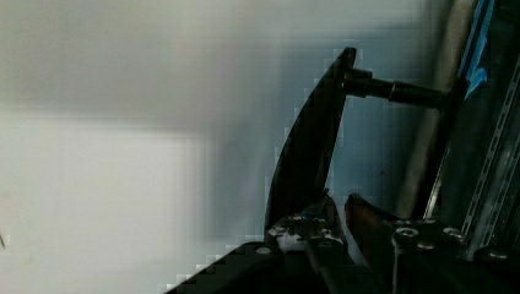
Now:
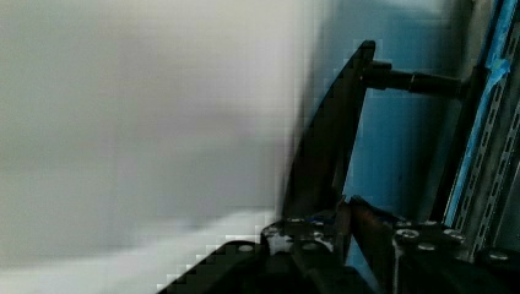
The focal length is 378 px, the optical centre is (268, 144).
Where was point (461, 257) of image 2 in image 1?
on the gripper
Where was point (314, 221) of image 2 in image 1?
on the gripper
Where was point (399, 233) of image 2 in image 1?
on the gripper
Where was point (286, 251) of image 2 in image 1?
on the gripper
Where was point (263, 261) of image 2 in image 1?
on the gripper
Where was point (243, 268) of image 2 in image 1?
on the gripper
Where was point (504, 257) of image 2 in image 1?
on the gripper
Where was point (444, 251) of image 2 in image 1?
on the gripper
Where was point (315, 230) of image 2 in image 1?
on the gripper
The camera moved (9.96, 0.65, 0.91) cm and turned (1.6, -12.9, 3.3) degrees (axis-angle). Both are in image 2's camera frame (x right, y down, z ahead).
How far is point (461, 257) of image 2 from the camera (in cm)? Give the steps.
Same point in image 1: it moves with the camera, so can't triangulate
Depth ≈ 10.6 cm
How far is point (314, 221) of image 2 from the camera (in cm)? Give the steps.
Same point in image 1: it moves with the camera, so can't triangulate
Depth ≈ 13.5 cm
